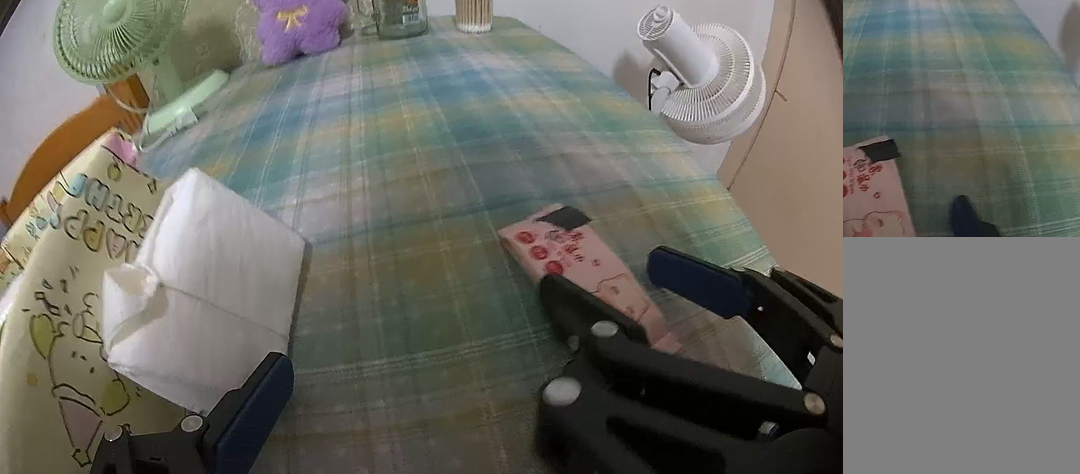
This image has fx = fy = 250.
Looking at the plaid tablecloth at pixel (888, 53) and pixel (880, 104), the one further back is the plaid tablecloth at pixel (888, 53).
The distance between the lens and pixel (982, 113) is seven inches.
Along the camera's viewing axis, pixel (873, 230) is four inches out.
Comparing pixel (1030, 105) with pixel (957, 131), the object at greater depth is pixel (1030, 105).
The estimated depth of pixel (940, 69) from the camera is eight inches.
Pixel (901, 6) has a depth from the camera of eleven inches.
